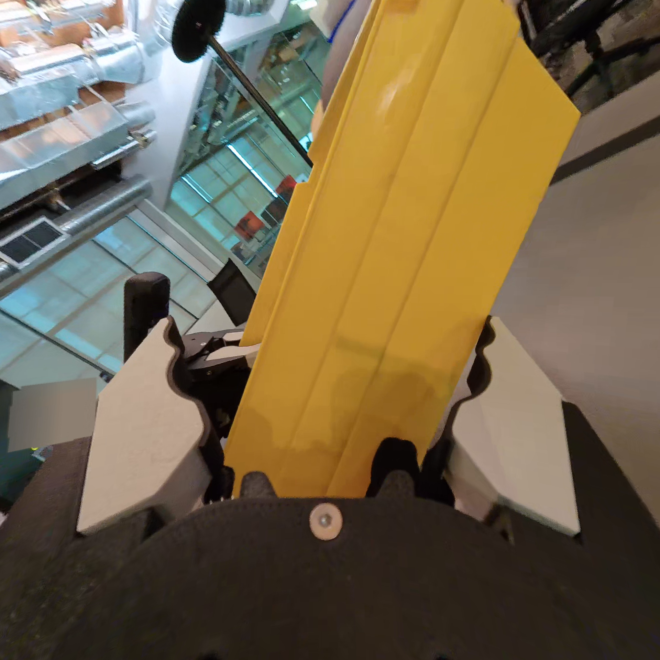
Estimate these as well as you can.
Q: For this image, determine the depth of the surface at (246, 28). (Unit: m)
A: 2.99
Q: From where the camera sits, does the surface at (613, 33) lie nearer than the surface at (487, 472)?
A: no
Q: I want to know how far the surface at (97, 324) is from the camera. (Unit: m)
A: 4.35
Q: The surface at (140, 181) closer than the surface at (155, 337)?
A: no
